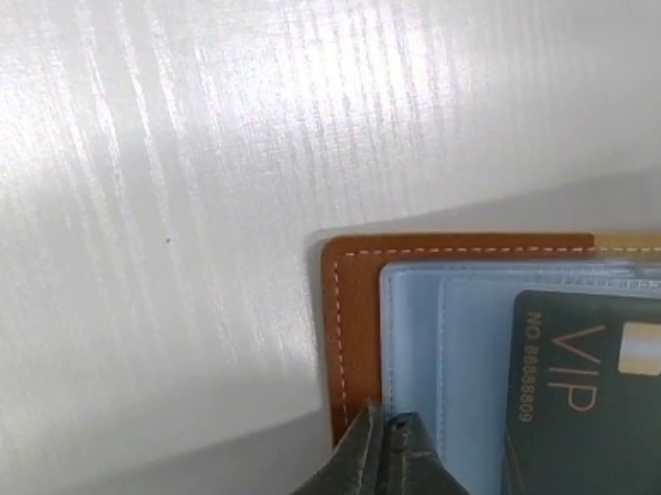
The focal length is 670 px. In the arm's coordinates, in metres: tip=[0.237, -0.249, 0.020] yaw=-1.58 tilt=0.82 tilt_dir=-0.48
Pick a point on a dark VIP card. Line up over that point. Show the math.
Dark VIP card: pixel (601, 369)
Where the gripper would land: (381, 418)
Offset right in the image ~ 0.036 m
Offset up in the image ~ 0.014 m
Image right, in the arm's axes = (cos(yaw), sin(yaw)) = (cos(-1.58), sin(-1.58)) = (-0.009, -1.000)
Image up, in the arm's axes = (-sin(yaw), cos(yaw)) = (1.000, -0.009)
Move = offset right * image right + offset up * image up = 0.036 * (-0.009, -1.000) + 0.014 * (1.000, -0.009) = (0.014, -0.036) m
New position = tip + move = (0.237, -0.249) + (0.014, -0.036) = (0.251, -0.285) m
Length of the move = sqrt(0.014**2 + (-0.036)**2) = 0.039 m
Lined up before the move (within 0.02 m)? 0.039 >= 0.02, so no
